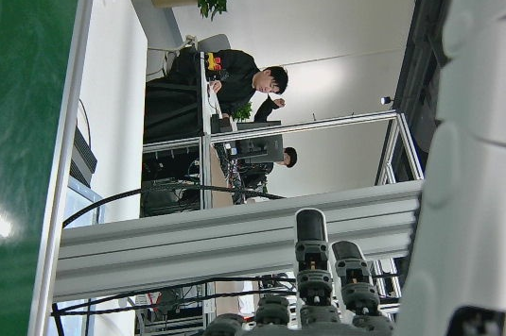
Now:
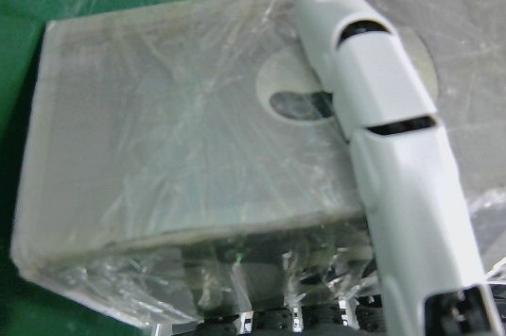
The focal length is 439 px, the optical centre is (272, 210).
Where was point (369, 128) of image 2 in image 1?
moved
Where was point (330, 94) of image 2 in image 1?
moved
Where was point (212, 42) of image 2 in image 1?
out of view
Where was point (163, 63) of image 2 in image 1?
out of view
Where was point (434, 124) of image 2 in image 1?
moved
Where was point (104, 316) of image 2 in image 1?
out of view
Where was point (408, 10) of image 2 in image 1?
out of view
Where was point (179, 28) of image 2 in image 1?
out of view
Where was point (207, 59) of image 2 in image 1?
out of view
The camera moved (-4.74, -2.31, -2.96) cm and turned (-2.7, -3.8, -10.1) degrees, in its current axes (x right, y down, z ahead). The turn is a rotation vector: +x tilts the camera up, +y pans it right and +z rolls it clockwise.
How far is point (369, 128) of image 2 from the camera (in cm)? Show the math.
Same point in image 1: it moved, so can't triangulate
Depth ≈ 8.2 cm
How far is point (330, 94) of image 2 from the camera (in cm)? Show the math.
Same point in image 1: it moved, so can't triangulate
Depth ≈ 9.3 cm
